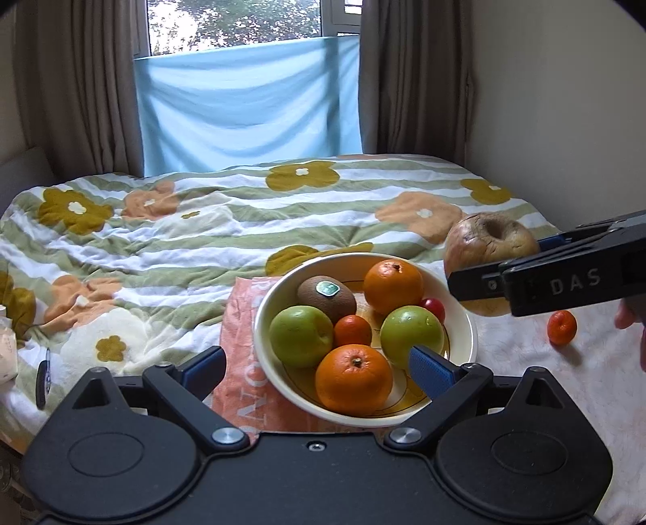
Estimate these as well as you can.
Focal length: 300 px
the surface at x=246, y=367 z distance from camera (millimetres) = 250
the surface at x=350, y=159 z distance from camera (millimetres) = 1173
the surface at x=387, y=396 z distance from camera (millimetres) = 208
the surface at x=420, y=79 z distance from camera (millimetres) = 1161
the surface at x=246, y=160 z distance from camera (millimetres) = 1422
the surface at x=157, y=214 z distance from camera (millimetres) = 933
